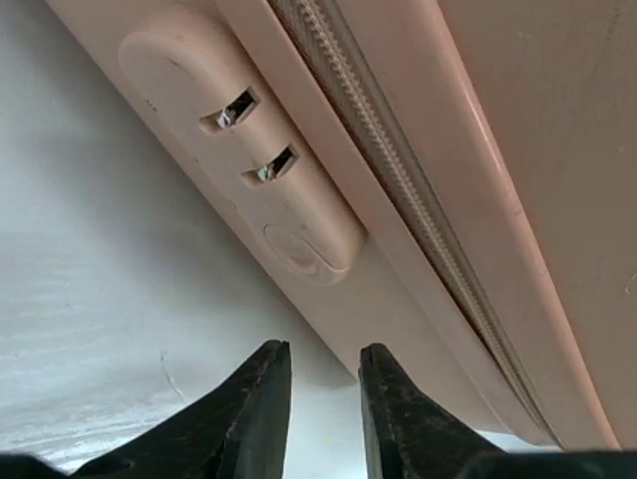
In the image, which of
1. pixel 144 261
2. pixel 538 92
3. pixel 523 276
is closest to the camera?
pixel 538 92

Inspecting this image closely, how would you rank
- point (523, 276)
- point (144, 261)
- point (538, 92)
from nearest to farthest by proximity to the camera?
point (538, 92)
point (523, 276)
point (144, 261)

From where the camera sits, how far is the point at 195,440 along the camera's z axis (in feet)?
0.267

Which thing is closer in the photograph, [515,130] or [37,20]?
[515,130]

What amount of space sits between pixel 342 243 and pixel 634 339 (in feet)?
0.291

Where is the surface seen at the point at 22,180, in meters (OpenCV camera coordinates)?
(-0.089, -0.017, 0.180)

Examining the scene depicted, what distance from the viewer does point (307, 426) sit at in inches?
10.23

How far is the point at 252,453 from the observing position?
9.4 centimetres

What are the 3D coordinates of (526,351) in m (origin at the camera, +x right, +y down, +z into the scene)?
(0.066, 0.036, 0.183)

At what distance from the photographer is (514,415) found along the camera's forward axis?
0.726 feet

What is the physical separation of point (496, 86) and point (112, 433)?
0.512 ft

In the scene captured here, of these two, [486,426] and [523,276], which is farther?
[486,426]

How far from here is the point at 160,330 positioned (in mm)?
209

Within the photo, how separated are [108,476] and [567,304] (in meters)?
0.136

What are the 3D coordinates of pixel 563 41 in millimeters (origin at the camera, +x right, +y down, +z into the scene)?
(46, -37, 112)

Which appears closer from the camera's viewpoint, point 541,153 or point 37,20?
point 541,153

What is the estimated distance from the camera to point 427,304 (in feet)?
0.618

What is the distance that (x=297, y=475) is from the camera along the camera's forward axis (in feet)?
0.826

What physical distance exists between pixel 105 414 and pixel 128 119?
0.101 m

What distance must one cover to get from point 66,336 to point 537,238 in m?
0.142

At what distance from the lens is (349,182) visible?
0.158m

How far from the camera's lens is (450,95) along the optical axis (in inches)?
4.95
